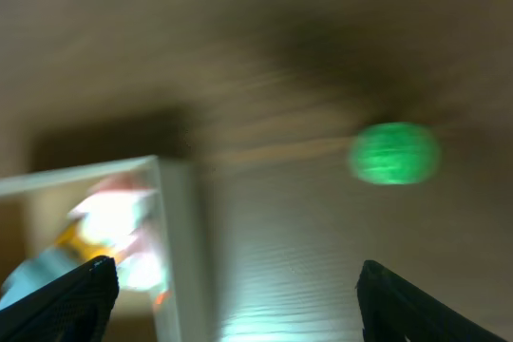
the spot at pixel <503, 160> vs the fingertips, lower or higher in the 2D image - Higher
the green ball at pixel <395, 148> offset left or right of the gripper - Right: 13.0cm
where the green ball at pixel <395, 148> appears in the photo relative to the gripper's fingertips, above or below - Above
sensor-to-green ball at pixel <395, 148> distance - 24.8cm
